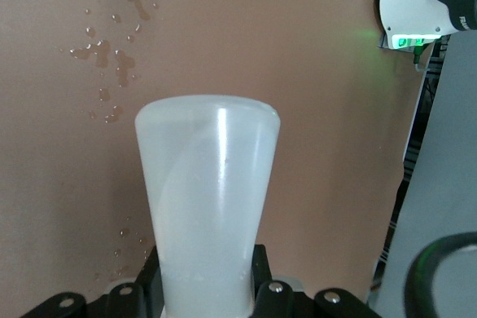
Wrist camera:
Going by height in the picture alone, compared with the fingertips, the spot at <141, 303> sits lower.
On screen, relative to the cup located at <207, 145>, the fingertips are lower.
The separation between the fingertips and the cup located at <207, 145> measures 8 cm.
